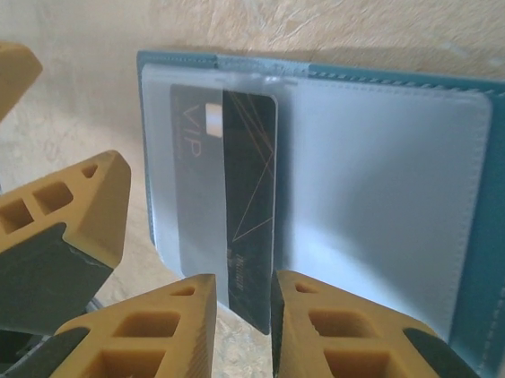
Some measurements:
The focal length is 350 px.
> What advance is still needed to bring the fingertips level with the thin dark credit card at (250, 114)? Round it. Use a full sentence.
The approach-axis offset between the TCP and the thin dark credit card at (250, 114) is 0.04 m.
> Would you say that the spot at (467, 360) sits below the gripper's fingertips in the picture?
Yes.
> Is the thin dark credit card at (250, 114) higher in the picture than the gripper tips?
Yes.
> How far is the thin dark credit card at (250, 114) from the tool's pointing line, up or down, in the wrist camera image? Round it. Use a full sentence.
From the hand camera's perspective, the thin dark credit card at (250, 114) is offset from the gripper centerline by 0.04 m up.
